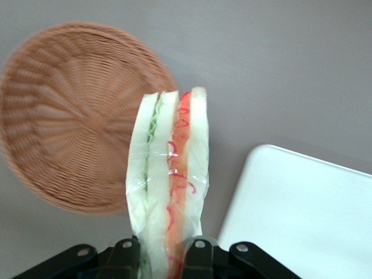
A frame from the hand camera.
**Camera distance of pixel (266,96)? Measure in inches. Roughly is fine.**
17 inches

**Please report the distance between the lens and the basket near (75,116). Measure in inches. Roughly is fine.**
16 inches

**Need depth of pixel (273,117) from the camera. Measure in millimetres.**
427 millimetres

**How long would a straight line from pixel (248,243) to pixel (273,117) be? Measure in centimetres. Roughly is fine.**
35 centimetres

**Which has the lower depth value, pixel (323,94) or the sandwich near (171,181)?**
the sandwich near (171,181)

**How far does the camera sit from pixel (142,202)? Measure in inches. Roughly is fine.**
5 inches

